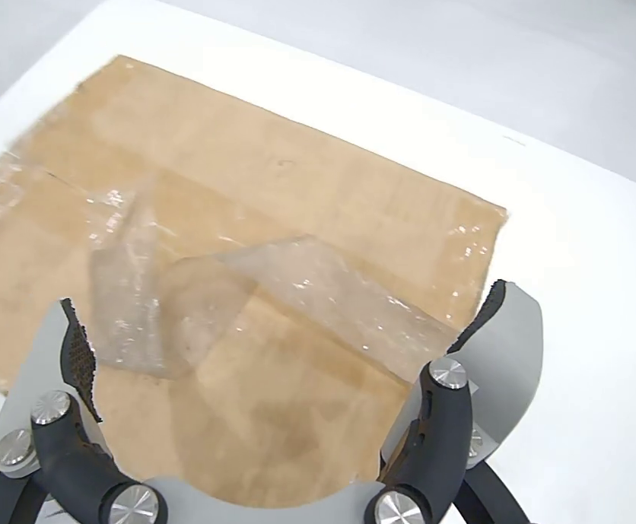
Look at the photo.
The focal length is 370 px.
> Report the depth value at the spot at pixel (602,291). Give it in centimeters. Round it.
approximately 42 cm
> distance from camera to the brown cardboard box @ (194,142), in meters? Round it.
approximately 0.24 m
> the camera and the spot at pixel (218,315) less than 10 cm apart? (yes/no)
no
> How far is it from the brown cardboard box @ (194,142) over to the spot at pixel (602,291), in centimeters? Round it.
approximately 45 cm
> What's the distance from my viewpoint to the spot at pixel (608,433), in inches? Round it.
approximately 14 in
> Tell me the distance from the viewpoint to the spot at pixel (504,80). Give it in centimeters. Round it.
approximately 156 cm
